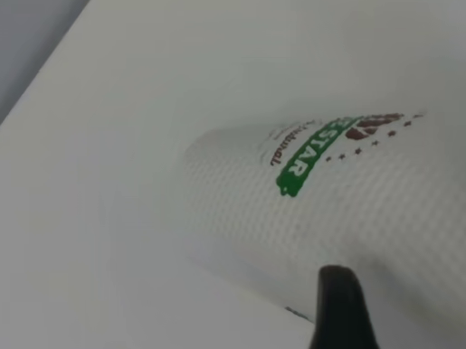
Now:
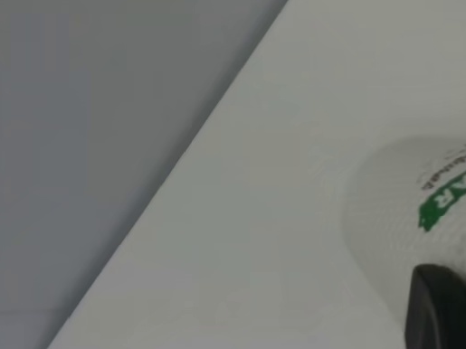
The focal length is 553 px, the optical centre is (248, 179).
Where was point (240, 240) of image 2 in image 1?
[82, 217]
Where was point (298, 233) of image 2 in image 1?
[142, 207]
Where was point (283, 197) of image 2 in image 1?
[126, 173]
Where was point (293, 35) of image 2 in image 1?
[130, 13]
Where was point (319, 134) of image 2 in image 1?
[160, 112]
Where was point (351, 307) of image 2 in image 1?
[194, 273]
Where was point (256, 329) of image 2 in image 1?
[102, 302]
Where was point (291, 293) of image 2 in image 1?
[137, 264]
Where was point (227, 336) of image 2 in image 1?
[72, 312]
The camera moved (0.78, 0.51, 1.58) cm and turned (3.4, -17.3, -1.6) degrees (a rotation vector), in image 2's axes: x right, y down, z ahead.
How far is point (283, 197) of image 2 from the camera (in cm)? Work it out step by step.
Match in image 1: (126, 173)
Lens distortion: small
Without the rotation = (126, 173) rotated by (-3.4, 17.3, 1.6) degrees = (295, 205)
Shift in x = 295 - 283 = 12 px
Pixels from centre = 295 - 248 = 47 px
Depth = (focal length × move right - pixels from centre × move ahead) / shift = (553 × 0.78 - 47 × 1.58) / 12 = (431.34 - 74.26) / 12 = 357.08 / 12 = 29.8 cm
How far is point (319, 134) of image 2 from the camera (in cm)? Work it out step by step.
Match in image 1: (160, 112)
Lens distortion: small
Without the rotation = (160, 112) rotated by (-3.4, 17.3, 1.6) degrees = (330, 145)
Shift in x = 330 - 319 = 11 px
Pixels from centre = 330 - 248 = 82 px
Depth = (focal length × move right - pixels from centre × move ahead) / shift = (553 × 0.78 - 82 × 1.58) / 11 = (431.34 - 129.56) / 11 = 301.78 / 11 = 27.4 cm
